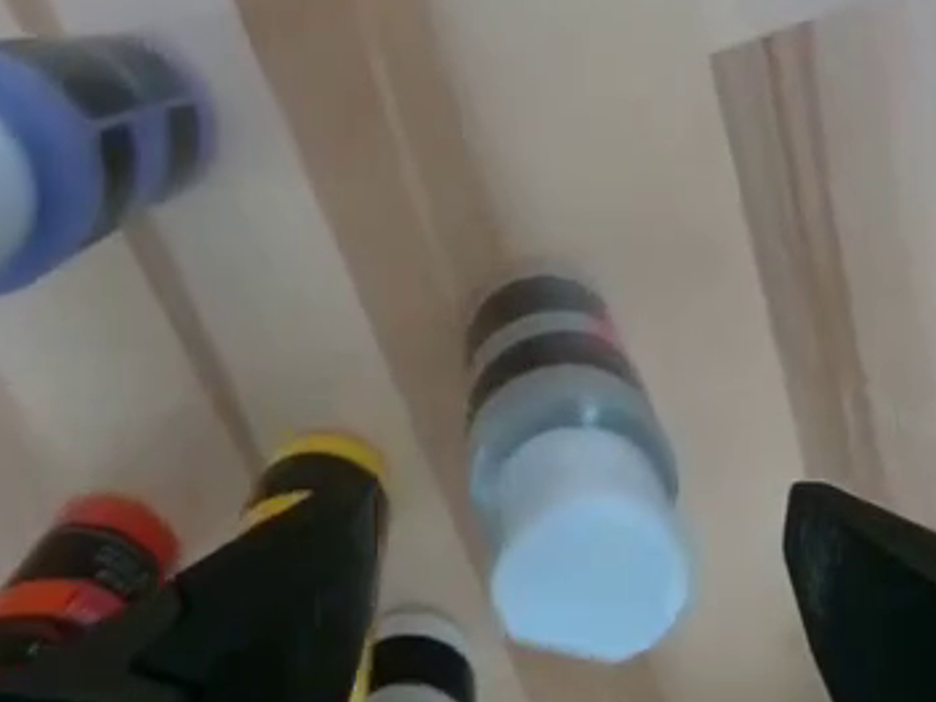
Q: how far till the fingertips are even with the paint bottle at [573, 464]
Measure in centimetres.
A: 1.0
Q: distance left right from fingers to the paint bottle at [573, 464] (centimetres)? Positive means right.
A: -0.2
